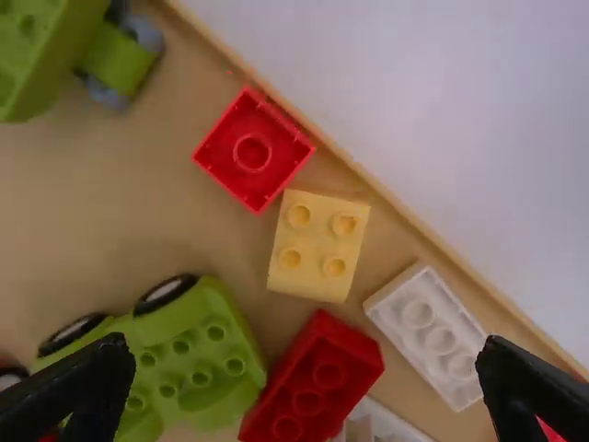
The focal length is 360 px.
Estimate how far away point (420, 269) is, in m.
0.14
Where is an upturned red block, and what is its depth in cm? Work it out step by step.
Location: (254, 151)
Edges: (219, 120), (288, 181)
Size in the image = √((288 - 219)² + (181 - 120)²) = 92 px
Actual size ≈ 3.1 cm
Depth = focal length × actual size / size in the image = 360 × 3.1 / 92 = 12.1 cm
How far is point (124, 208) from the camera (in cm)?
15.6
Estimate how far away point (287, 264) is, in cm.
13.6
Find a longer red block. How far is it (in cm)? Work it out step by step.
Location: (317, 380)
Edges: (275, 368), (346, 417)
Size in the image = √((346 - 275)² + (417 - 368)²) = 86 px
Actual size ≈ 3.6 cm
Depth = focal length × actual size / size in the image = 360 × 3.6 / 86 = 15.1 cm
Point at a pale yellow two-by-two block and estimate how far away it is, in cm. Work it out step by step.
Location: (317, 245)
Edges: (275, 239), (358, 256)
Size in the image = √((358 - 275)² + (256 - 239)²) = 85 px
Actual size ≈ 3.2 cm
Depth = focal length × actual size / size in the image = 360 × 3.2 / 85 = 13.6 cm
